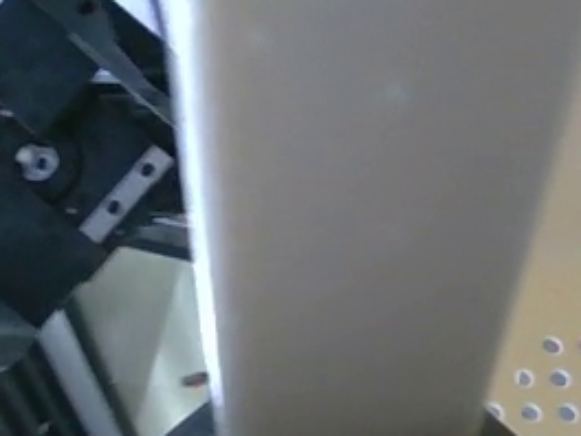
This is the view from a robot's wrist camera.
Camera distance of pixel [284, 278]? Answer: I'd estimate 5.1 centimeters.
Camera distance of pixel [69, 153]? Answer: I'd estimate 38.8 centimeters.
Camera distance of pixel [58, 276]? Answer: I'd estimate 38.1 centimeters.
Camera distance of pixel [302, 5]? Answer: I'd estimate 4.3 centimeters.
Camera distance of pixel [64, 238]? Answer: I'd estimate 38.3 centimeters.
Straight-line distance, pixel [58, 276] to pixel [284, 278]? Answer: Best guess: 34.2 centimeters.
